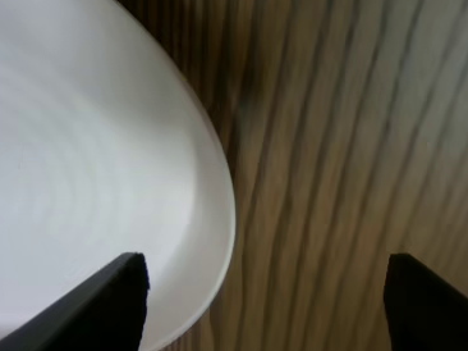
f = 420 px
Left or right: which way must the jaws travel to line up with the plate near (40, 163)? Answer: left
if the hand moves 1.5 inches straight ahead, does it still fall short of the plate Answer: Yes
